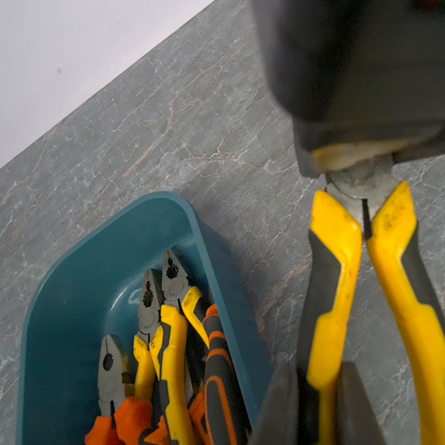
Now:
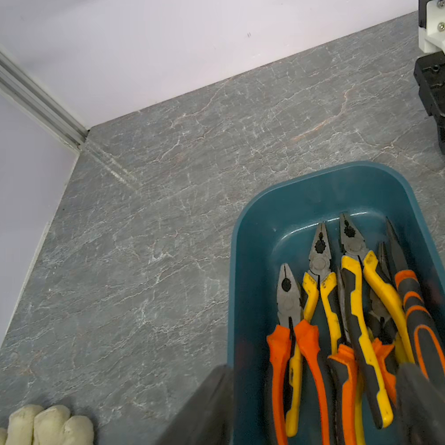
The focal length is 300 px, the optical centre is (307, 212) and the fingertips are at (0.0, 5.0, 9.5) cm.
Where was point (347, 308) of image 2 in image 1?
[159, 372]
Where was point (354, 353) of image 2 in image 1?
[170, 425]
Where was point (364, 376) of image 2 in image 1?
out of view
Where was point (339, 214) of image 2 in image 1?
[164, 253]
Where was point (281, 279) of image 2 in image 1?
[102, 357]
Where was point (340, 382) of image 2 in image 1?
out of view
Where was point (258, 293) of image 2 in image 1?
[85, 382]
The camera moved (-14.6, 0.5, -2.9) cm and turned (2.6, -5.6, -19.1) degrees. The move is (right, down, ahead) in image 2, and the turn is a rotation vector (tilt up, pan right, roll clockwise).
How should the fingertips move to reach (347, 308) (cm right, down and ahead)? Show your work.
Same point in image 1: (159, 372)
Lens distortion: small
Corrected for the turn = (159, 372) rotated by (-2.6, 5.6, 19.1) degrees = (147, 330)
Parallax in x = 147 - 347 = -200 px
Pixels from centre = 147 - 307 = -160 px
Depth = (focal length · move right - pixels from centre · move ahead) / parallax = (300 · (-14.6) - (-160) · (-2.9)) / (-200) = (-4380 - 464) / (-200) = -4844 / (-200) = 24.2 cm
Right of the camera ≈ 3.2 cm
Down from the camera ≈ 7.2 cm
Offset = (right, down, depth) - fingertips = (3.2, 7.2, 24.2) - (0.0, 5.0, 9.5) = (3.2, 2.2, 14.7) cm
Between the fingers? no
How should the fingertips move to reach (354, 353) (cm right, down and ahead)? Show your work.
Same point in image 1: (170, 425)
Lens distortion: small
Corrected for the turn = (170, 425) rotated by (-2.6, 5.6, 19.1) degrees = (138, 383)
Parallax in x = 138 - 354 = -216 px
Pixels from centre = 138 - 307 = -169 px
Depth = (focal length · move right - pixels from centre · move ahead) / parallax = (300 · (-14.6) - (-169) · (-2.9)) / (-216) = (-4380 - 490.1) / (-216) = -4870.1 / (-216) = 22.5 cm
Right of the camera ≈ 3.5 cm
Down from the camera ≈ 10.0 cm
Offset = (right, down, depth) - fingertips = (3.5, 10.0, 22.5) - (0.0, 5.0, 9.5) = (3.5, 5.0, 13.0) cm
Between the fingers? no
